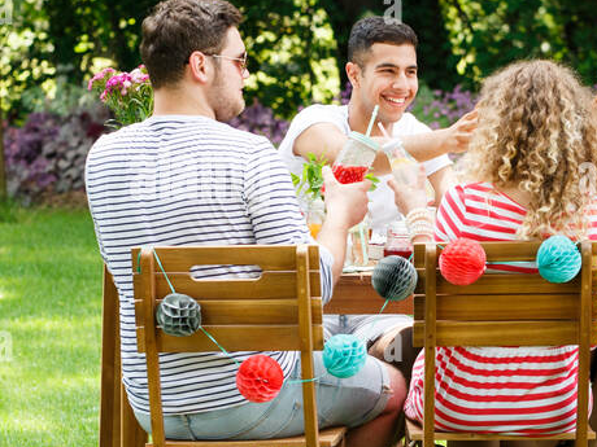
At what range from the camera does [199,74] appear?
3.55 m

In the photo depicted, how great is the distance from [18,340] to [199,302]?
4.61 meters

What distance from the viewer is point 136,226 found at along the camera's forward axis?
3498mm

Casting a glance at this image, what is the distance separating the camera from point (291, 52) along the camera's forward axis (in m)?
16.7

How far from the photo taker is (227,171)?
3.45 meters

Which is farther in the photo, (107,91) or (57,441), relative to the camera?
(57,441)

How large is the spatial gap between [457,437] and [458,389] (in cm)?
11

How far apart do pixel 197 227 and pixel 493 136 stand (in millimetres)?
709

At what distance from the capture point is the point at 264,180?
3.44 metres

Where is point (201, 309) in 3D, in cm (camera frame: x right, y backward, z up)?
(-21, -335, -18)

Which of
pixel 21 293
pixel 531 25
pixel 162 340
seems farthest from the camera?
pixel 531 25

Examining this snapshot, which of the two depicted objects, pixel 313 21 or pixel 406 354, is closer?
pixel 406 354

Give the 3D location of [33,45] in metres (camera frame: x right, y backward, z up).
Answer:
(-2.90, -17.20, 1.95)

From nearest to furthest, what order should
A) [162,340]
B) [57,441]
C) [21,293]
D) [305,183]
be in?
[162,340] < [305,183] < [57,441] < [21,293]

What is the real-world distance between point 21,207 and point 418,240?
11053 millimetres

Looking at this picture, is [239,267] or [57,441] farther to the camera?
[57,441]

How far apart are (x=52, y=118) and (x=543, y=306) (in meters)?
12.7

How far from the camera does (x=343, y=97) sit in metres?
15.7

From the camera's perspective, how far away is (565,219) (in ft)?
11.8

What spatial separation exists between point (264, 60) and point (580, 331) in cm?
1337

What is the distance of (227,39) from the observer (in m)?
3.57

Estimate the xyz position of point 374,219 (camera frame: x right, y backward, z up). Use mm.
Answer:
(238, -5009, 12)

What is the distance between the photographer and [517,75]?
145 inches
